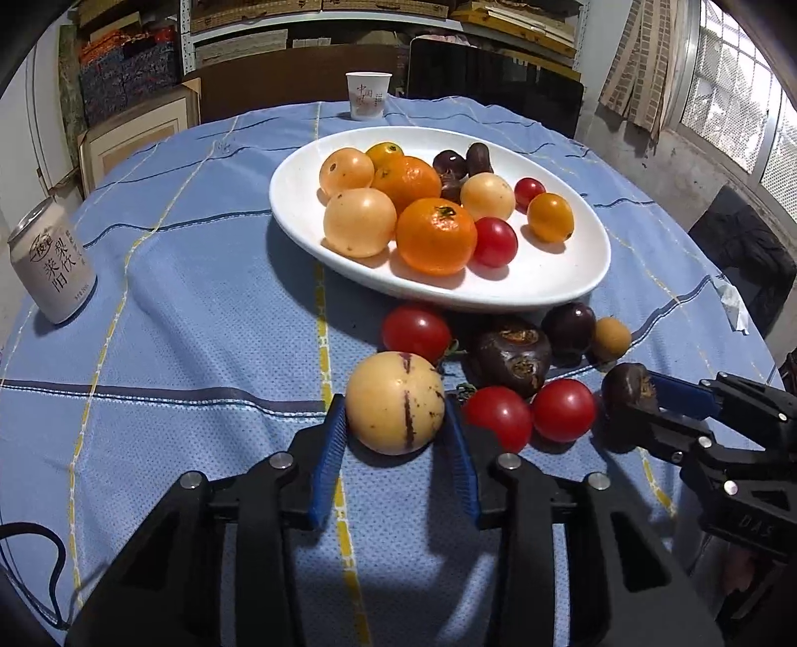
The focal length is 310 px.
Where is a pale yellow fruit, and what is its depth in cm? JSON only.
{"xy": [394, 391], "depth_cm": 10.3}
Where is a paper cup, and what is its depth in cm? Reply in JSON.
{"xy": [366, 86], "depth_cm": 36.0}
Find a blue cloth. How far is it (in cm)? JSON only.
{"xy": [192, 360], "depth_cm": 13.0}
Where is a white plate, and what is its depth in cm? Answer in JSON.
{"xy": [541, 277], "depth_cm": 18.4}
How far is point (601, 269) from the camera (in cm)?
15.6
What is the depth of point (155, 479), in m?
0.09
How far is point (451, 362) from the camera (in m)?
0.15
